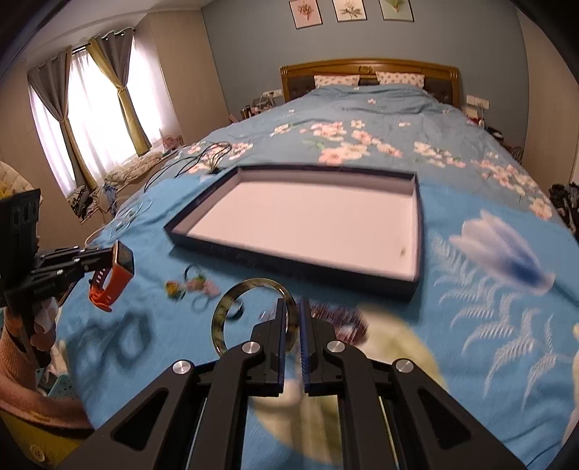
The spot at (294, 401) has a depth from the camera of 12.5 centimetres.
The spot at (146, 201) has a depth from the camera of 43.4 centimetres.
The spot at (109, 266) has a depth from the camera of 16.7 centimetres.
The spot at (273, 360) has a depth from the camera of 7.7 centimetres.
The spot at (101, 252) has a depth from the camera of 16.1 centimetres.
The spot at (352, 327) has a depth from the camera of 15.8 centimetres.
